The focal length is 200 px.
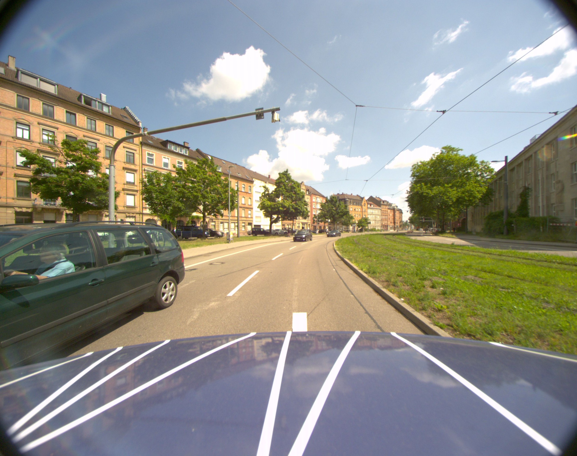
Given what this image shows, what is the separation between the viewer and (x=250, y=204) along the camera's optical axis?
55527 mm

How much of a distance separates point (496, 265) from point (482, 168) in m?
42.6

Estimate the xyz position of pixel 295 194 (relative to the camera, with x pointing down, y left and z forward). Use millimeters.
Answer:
(-7212, -1073, 40299)

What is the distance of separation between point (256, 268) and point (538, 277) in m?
9.31

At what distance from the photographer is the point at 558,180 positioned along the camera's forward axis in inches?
867

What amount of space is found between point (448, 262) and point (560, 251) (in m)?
10.1

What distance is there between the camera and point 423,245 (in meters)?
18.3

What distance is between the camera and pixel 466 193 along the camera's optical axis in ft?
118

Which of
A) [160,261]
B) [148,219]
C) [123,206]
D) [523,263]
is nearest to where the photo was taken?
[160,261]

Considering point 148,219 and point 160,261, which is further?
point 148,219

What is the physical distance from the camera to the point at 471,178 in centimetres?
3753

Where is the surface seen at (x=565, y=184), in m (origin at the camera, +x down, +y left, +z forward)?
(-4.75, -28.35, 20.81)

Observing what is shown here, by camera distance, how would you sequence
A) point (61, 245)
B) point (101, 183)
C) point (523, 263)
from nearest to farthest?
1. point (61, 245)
2. point (523, 263)
3. point (101, 183)

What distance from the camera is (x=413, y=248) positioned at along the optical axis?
14.8 meters

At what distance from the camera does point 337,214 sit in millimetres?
60979

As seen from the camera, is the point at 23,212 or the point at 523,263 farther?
the point at 23,212

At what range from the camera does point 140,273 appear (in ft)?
11.5

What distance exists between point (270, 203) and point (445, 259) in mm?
28276

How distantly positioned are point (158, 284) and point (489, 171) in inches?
2024

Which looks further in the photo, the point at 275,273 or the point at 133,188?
the point at 133,188

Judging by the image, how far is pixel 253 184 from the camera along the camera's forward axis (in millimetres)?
56350

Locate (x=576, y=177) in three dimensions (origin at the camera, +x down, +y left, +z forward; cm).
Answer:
(-500, -2718, 1918)

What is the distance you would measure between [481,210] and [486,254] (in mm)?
59607
